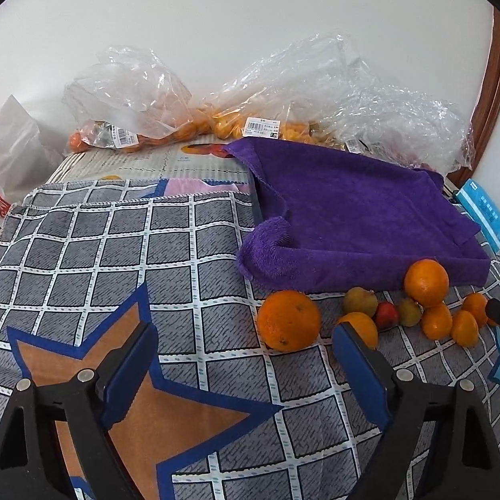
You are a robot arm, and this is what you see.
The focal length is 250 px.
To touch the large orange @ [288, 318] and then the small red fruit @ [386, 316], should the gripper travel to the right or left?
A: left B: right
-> B
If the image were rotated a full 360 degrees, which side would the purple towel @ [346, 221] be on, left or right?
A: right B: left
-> A
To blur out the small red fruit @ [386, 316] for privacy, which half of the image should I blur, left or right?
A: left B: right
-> B
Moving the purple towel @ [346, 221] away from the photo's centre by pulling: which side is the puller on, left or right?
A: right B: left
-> A
